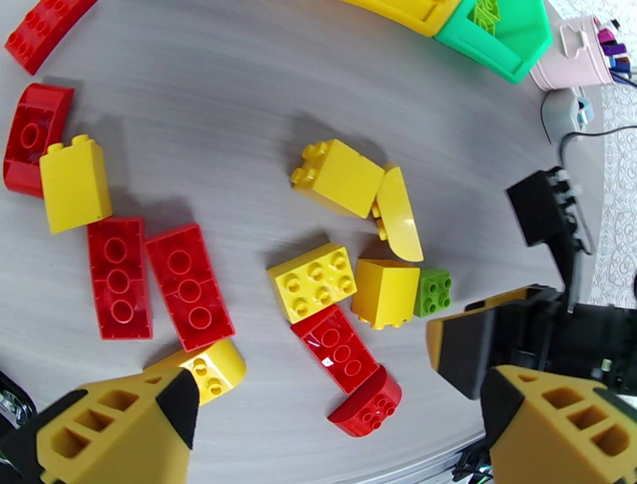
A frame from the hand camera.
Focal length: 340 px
Prompt: If you kept only the pixel columns with index below width / 2, would the part of the green bin near x=509, y=52 still be visible?
Response: no

Prompt: To place a caption next to the lime green brick near x=434, y=284 inside the gap between the lime green brick near x=434, y=284 and the gripper, should it sit to the right or left of the lime green brick near x=434, y=284?
Response: left

Prompt: Were the yellow bin near x=425, y=17 exchanged with an item placed at the very middle of the picture, in which direction, right or left, would the item be carried?
Response: right

